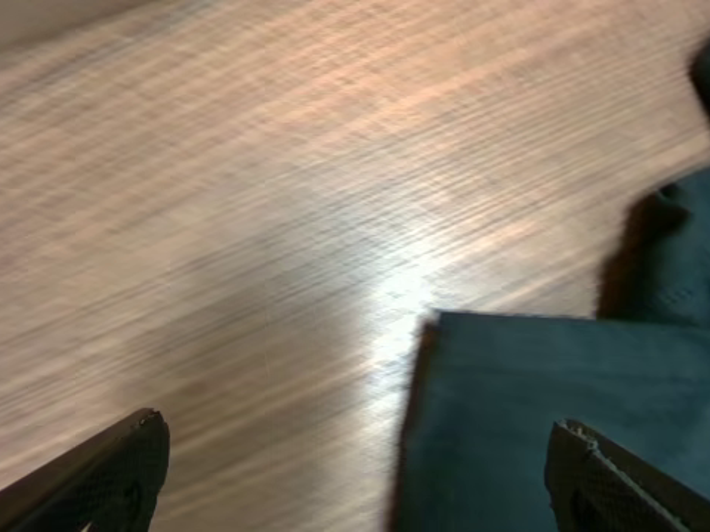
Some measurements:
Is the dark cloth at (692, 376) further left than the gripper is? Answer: no
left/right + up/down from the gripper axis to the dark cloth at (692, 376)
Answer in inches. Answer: It's 4.3 in right and 1.2 in down in the gripper's frame.
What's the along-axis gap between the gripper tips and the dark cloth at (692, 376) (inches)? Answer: Estimated 2.2 in.
